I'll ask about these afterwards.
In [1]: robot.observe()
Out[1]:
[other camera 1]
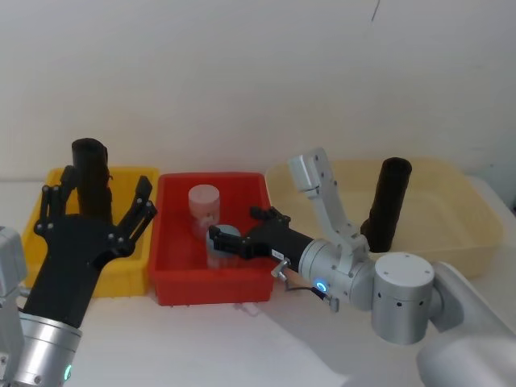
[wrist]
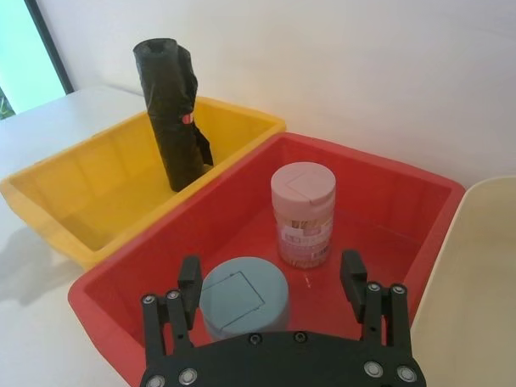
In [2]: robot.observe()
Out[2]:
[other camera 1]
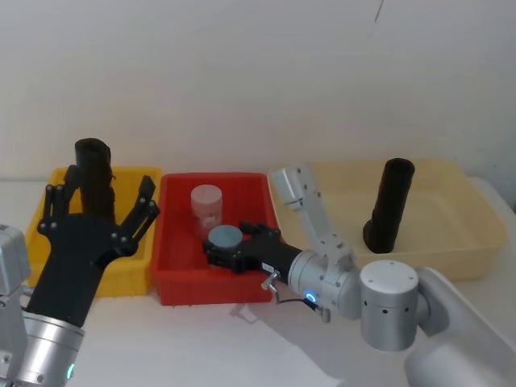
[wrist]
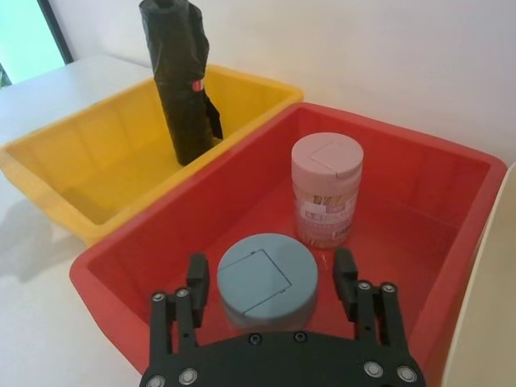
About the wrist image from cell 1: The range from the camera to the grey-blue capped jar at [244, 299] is 0.177 metres.
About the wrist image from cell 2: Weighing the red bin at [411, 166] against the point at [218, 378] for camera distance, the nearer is the point at [218, 378].
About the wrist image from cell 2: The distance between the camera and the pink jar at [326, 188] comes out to 0.222 metres.
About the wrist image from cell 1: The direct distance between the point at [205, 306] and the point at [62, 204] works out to 0.265 metres.
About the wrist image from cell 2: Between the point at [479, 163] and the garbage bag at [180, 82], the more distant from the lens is the garbage bag at [180, 82].
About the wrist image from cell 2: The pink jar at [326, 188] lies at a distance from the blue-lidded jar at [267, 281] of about 0.089 metres.
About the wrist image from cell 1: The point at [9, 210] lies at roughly 0.390 metres from the camera.
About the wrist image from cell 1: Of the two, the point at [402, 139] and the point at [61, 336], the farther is the point at [402, 139].
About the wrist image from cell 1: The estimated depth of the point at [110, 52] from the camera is 0.639 metres.
